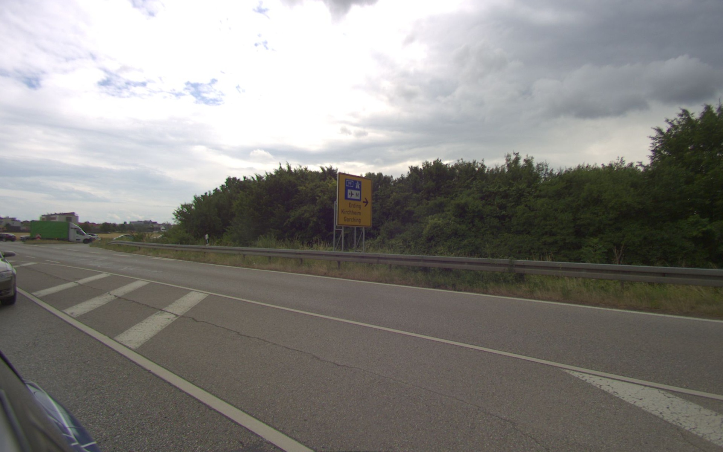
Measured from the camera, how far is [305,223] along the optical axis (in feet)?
83.8

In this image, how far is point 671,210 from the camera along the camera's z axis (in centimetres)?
1675

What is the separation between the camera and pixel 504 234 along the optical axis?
62.3ft

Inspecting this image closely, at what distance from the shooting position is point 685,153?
1777cm

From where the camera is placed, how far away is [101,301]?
8.14 metres

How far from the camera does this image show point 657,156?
61.2 ft

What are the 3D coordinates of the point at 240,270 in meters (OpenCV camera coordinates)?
(-4.50, 1.73, 14.58)

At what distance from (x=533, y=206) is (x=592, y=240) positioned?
310 cm

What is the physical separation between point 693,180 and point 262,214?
2461 centimetres

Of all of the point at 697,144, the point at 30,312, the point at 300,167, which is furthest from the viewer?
the point at 300,167

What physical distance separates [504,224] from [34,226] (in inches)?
2515

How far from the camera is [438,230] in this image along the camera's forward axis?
65.5 ft

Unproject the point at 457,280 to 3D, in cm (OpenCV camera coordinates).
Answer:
(260, 138, 965)

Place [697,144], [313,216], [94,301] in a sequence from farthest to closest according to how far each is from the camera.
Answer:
[313,216], [697,144], [94,301]

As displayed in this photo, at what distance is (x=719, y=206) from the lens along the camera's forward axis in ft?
54.6

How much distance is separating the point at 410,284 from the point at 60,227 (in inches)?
2527

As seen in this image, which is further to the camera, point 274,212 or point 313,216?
point 274,212

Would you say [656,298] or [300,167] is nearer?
[656,298]

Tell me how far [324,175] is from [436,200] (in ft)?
38.9

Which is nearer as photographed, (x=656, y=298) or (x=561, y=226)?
(x=656, y=298)

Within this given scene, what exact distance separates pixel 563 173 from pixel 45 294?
2064 centimetres

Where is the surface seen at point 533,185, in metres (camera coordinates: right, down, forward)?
(9.95, -2.17, 21.09)

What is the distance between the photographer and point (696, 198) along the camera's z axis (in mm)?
15977
